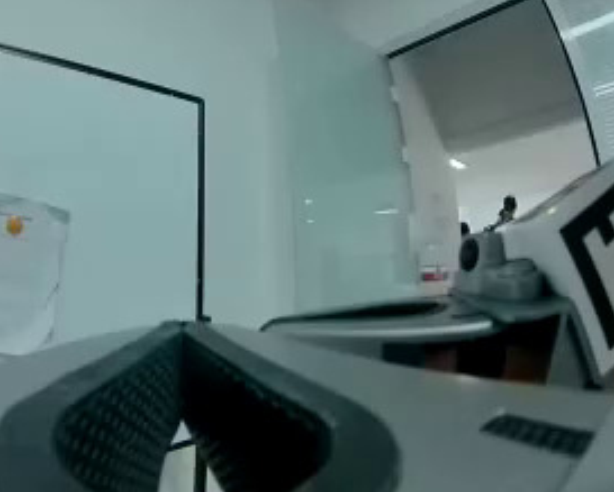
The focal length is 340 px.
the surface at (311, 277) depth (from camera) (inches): 49.2
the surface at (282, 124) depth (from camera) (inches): 58.3
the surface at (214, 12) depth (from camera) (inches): 47.2
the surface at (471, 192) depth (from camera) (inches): 75.8
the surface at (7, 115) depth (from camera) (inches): 16.9
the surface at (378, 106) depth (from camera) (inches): 65.2
